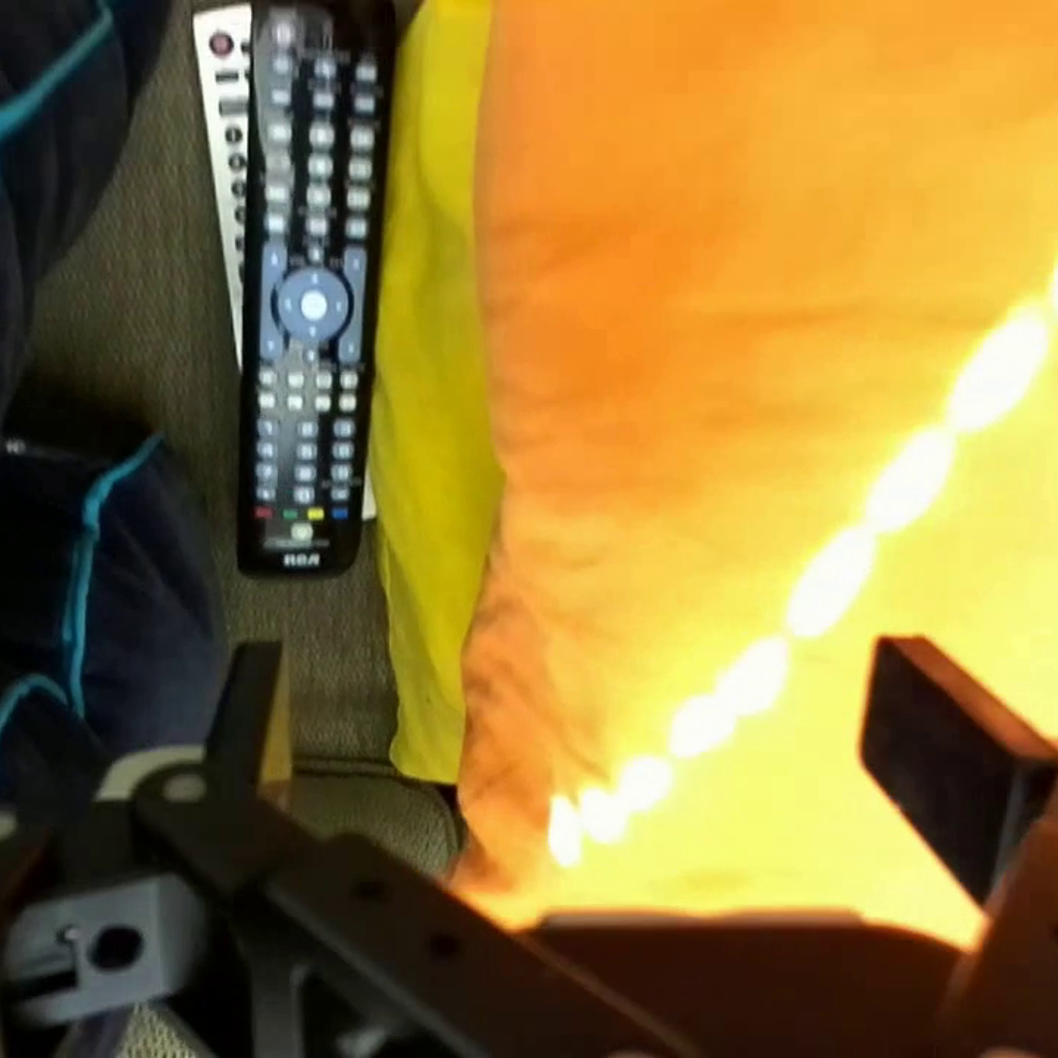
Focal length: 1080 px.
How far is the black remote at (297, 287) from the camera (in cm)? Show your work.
Physical size ≈ 4.7 cm
Edge pixels: (243, 285), (375, 290)
Size in pixels = sqrt((375 - 243)^2 + (290 - 285)^2) = 132 px
Distance from the camera = focal length * physical size / size in pixels = 1080 * 4.7 / 132 = 38.5 cm
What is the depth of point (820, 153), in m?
0.21
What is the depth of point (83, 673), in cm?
34.4
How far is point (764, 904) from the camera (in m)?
0.28
